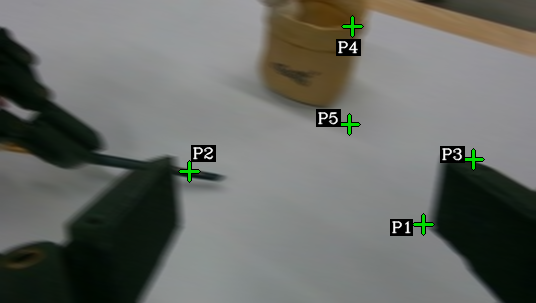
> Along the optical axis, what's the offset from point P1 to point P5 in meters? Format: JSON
{"result_m": 0.056}
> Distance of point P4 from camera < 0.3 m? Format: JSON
{"result": true}
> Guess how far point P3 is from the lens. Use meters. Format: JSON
{"result_m": 0.241}
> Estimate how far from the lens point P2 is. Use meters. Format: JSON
{"result_m": 0.228}
